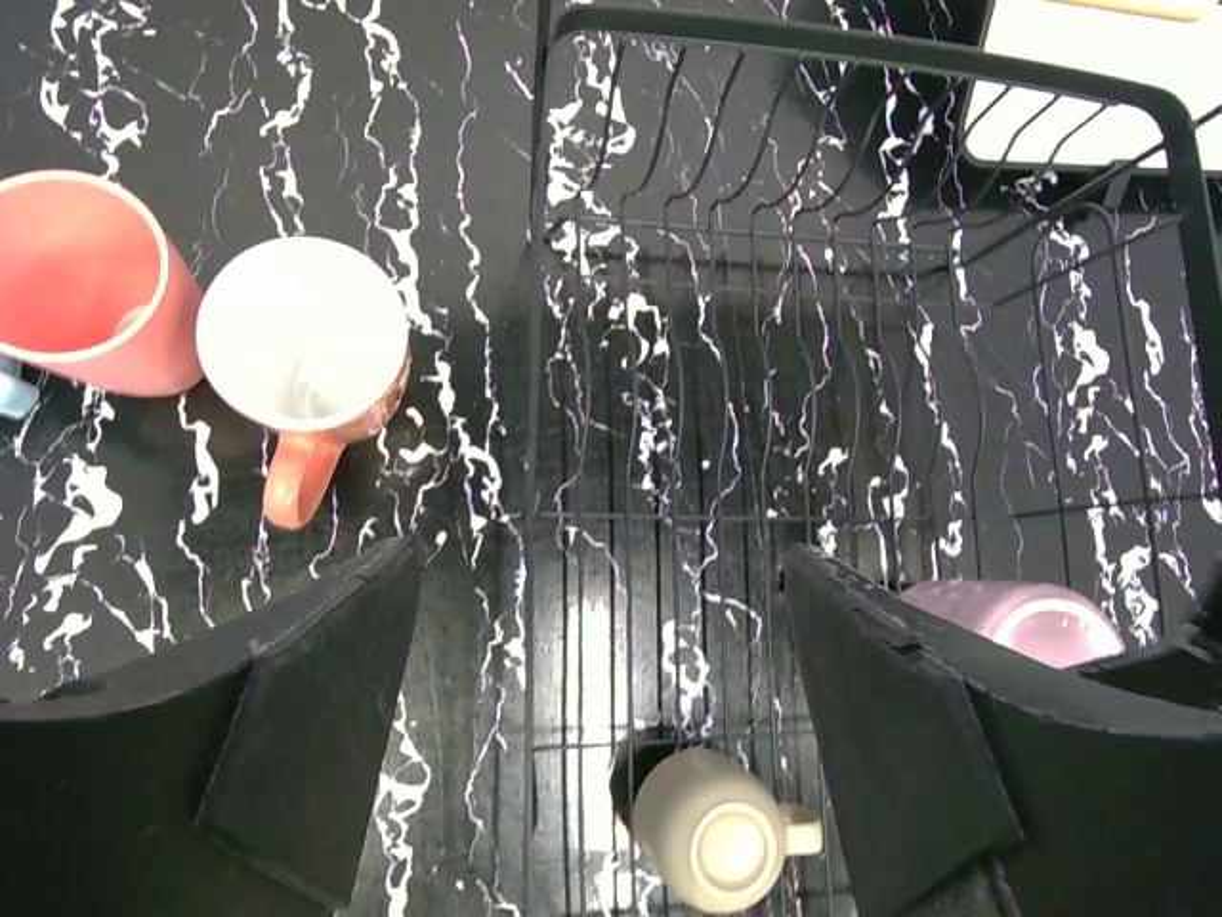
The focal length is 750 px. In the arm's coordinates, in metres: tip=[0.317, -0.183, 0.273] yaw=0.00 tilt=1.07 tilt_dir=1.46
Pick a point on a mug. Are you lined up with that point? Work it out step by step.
Mug: at (302, 319)
Spot straight below the gripper: (512, 593)
Error right in the image ≈ -0.105 m
Error up in the image ≈ 0.121 m
Image right, in the arm's axes = (cos(yaw), sin(yaw)) = (cos(0.00), sin(0.00)) = (1.000, 0.000)
Image up, in the arm's axes = (-sin(yaw), cos(yaw)) = (0.000, 1.000)
Move = error right × image right + error up × image up = -0.105 × (1.000, 0.000) + 0.121 × (0.000, 1.000) = (-0.105, 0.121) m
Goal = tip + move = (0.317, -0.183) + (-0.105, 0.121) = (0.212, -0.062) m
Length of the move = √((-0.105)² + 0.121²) = 0.160 m
Lined up (within 0.02 m)? 0.160 ≥ 0.02, so no
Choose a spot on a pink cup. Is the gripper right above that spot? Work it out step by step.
Pink cup: at (1045, 621)
Spot straight below the gripper: (512, 593)
Error right in the image ≈ 0.231 m
Error up in the image ≈ -0.012 m
Image right, in the arm's axes = (cos(yaw), sin(yaw)) = (cos(0.00), sin(0.00)) = (1.000, 0.000)
Image up, in the arm's axes = (-sin(yaw), cos(yaw)) = (0.000, 1.000)
Move = error right × image right + error up × image up = 0.231 × (1.000, 0.000) + (-0.012) × (0.000, 1.000) = (0.231, -0.012) m
Goal = tip + move = (0.317, -0.183) + (0.231, -0.012) = (0.548, -0.195) m
Length of the move = √(0.231² + (-0.012)²) = 0.231 m
Lined up (within 0.02 m)? 0.231 ≥ 0.02, so no
